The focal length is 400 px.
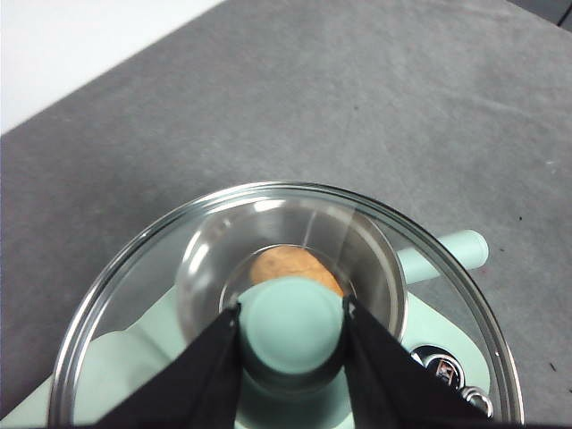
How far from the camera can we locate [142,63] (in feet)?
1.83

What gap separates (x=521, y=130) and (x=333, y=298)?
0.54 metres

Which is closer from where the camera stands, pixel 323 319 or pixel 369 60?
pixel 323 319

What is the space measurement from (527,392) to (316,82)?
0.43 m

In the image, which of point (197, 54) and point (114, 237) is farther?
point (197, 54)

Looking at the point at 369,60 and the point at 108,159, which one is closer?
the point at 108,159

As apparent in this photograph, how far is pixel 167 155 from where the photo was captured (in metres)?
0.49

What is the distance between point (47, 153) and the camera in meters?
0.48

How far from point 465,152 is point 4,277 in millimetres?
536

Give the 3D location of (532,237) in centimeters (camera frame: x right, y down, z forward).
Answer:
(27.2, 2.5, 46.3)

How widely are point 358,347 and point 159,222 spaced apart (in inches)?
4.03

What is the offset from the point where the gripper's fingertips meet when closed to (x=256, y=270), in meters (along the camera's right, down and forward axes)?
(-0.017, -0.005, 0.056)

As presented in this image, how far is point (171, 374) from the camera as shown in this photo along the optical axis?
0.265 feet

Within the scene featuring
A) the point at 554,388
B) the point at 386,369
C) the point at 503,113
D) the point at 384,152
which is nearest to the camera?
the point at 386,369

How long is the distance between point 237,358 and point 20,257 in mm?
403

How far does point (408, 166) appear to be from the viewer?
502mm

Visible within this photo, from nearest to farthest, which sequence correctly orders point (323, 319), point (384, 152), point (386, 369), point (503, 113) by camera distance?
1. point (386, 369)
2. point (323, 319)
3. point (384, 152)
4. point (503, 113)

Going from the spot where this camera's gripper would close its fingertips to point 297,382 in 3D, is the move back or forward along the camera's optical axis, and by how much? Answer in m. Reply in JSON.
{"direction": "back", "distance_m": 0.025}

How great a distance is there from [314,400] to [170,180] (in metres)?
0.40

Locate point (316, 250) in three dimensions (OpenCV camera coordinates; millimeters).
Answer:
(11, 16, 183)

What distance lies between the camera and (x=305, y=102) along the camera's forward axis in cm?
54.2

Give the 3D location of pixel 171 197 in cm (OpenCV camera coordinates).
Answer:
(-13.7, -2.0, 45.9)

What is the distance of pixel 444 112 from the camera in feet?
1.80

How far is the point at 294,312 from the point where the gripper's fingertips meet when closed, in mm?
19

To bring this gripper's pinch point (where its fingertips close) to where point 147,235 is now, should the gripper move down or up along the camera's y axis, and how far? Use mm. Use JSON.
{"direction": "up", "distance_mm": 21}

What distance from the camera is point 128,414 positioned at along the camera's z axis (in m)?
0.07

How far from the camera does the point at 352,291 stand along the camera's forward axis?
0.18 metres
